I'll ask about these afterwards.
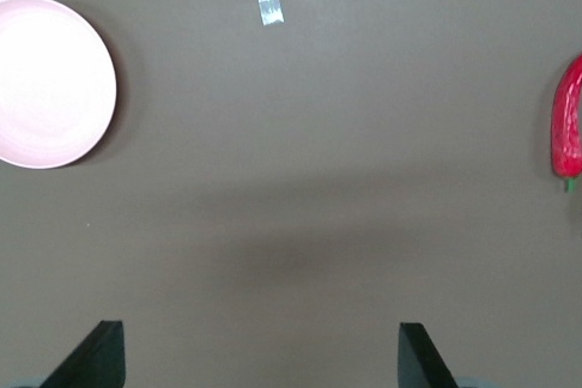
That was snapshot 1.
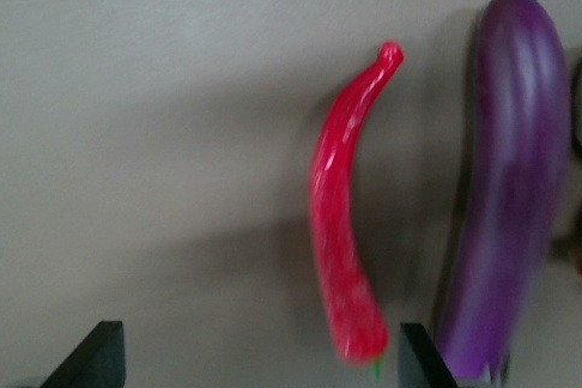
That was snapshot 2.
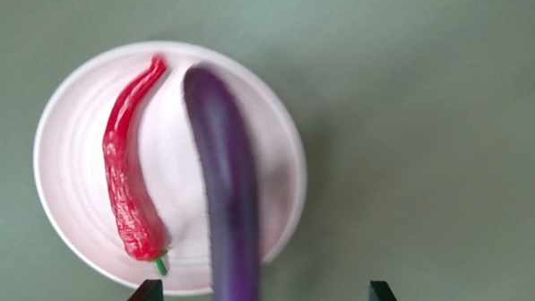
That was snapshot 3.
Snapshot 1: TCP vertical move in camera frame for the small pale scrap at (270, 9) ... Up
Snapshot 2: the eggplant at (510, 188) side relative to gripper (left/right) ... Right
